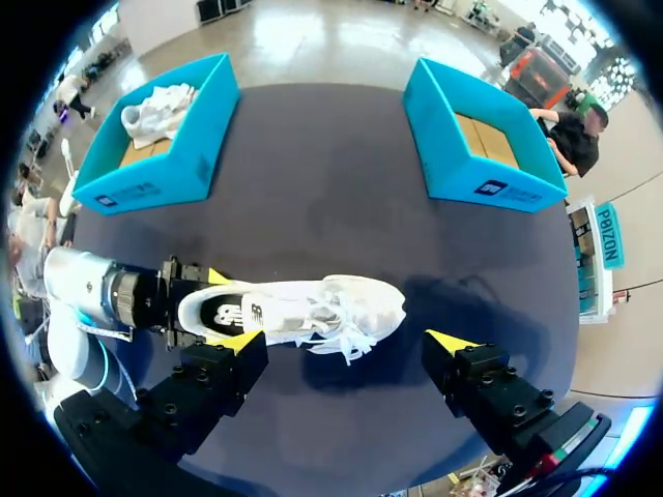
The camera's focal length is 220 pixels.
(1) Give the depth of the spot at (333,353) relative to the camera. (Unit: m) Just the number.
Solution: 0.305
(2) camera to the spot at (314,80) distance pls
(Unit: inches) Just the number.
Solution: 16.8
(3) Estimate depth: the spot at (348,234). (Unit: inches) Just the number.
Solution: 13.6
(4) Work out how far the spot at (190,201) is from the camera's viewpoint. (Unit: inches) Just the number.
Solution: 12.5
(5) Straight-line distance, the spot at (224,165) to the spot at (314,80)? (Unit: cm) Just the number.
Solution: 32.9
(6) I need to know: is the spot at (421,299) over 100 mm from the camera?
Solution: Yep.
